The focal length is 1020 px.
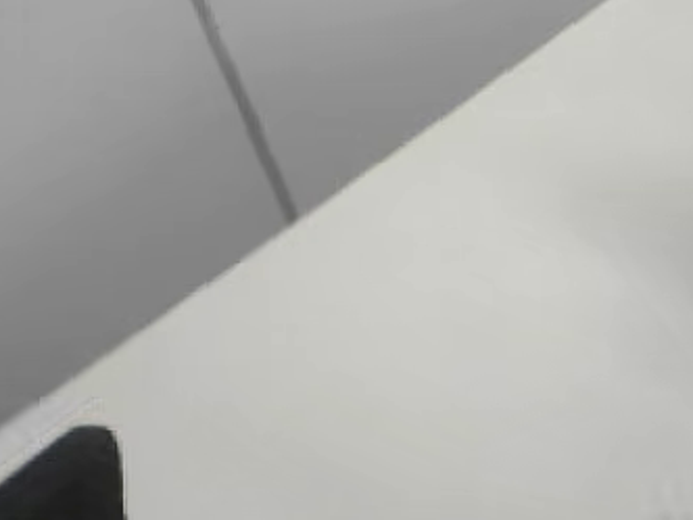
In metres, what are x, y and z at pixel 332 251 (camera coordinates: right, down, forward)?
(-0.008, -0.005, 0.598)

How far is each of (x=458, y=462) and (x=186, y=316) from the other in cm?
20.2

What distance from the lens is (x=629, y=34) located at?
71.4 cm

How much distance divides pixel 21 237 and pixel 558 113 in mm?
340

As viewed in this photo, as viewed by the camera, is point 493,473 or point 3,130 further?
point 3,130

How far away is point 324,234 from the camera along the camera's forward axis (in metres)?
0.61

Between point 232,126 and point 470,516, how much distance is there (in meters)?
0.36

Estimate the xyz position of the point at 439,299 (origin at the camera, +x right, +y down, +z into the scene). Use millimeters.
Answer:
(49, 21, 537)

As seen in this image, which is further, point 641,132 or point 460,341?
point 641,132

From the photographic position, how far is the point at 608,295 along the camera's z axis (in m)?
0.50

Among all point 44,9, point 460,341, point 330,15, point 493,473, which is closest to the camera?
point 493,473

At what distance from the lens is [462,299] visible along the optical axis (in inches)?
20.96

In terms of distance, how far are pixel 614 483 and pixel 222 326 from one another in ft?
0.79

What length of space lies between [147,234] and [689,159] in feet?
1.14

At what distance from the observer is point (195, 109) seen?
2.220 feet

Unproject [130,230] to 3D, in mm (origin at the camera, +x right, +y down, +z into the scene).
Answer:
(-138, -19, 675)

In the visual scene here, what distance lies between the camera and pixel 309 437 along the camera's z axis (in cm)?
48.3

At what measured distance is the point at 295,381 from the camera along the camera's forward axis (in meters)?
0.52

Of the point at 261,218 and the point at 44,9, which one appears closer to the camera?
the point at 44,9

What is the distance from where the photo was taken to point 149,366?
558mm

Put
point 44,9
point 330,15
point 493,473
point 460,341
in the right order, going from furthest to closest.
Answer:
point 330,15
point 44,9
point 460,341
point 493,473

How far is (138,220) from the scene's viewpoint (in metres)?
0.68

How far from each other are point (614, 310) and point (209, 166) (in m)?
0.31
